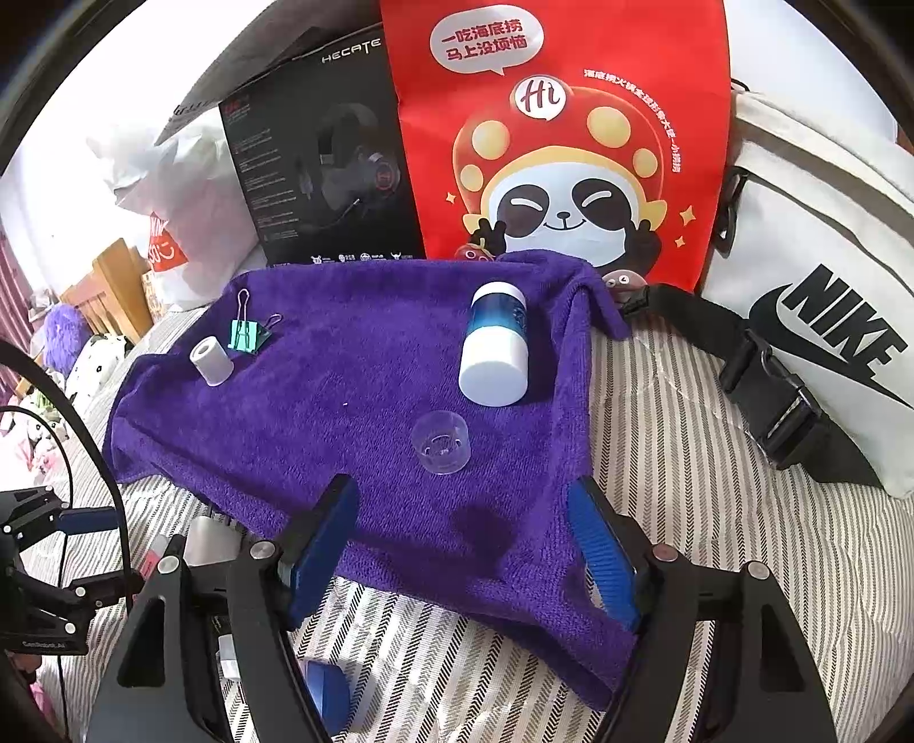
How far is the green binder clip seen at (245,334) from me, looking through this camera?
Approximately 25.4 centimetres.
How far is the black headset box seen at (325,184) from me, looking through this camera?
Approximately 26.1 centimetres.
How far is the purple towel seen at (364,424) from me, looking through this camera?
Approximately 19.3 centimetres.
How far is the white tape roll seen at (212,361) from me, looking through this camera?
Approximately 22.6 centimetres.
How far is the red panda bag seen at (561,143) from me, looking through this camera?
Approximately 17.8 centimetres.
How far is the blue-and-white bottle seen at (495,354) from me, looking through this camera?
Approximately 17.0 centimetres.
